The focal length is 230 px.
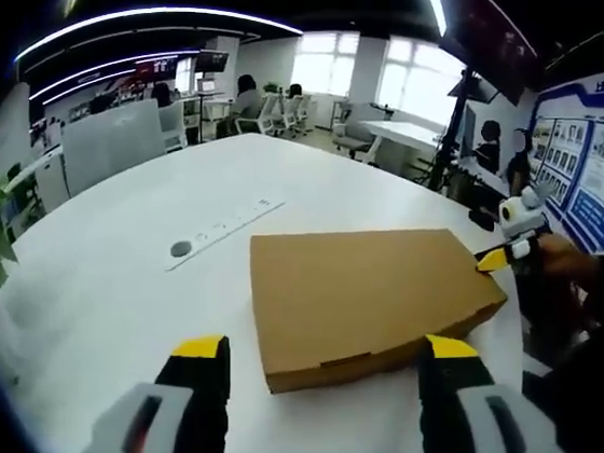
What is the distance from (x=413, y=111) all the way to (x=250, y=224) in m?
5.087

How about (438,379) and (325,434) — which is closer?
(438,379)

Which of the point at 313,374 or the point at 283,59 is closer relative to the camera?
the point at 313,374

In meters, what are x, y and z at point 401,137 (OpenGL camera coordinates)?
(0.961, 0.893, -1.963)

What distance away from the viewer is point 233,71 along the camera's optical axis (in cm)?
522.7

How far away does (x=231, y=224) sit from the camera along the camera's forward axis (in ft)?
1.384

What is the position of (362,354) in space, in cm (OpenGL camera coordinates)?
(4.5, -9.7, -14.9)

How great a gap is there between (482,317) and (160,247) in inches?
20.01

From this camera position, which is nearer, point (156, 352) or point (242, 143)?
point (156, 352)

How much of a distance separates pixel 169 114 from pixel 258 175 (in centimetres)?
216.1

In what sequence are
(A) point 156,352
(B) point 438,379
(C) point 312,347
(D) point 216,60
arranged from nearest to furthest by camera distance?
(B) point 438,379
(C) point 312,347
(A) point 156,352
(D) point 216,60

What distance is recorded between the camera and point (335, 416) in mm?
170

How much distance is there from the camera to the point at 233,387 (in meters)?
0.188

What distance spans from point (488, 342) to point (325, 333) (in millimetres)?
303

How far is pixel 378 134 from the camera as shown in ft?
6.864

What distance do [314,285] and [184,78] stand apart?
20.893 ft

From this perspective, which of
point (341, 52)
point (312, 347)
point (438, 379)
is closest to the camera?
point (438, 379)

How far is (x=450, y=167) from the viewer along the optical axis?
2.437 feet

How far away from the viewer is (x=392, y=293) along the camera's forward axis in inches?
7.84

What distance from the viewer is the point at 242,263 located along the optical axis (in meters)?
0.343

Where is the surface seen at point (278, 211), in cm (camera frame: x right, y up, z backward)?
(-4.9, 3.1, -47.5)

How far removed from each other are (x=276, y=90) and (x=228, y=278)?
498.1 centimetres

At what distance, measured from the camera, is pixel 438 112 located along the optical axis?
377.1 cm
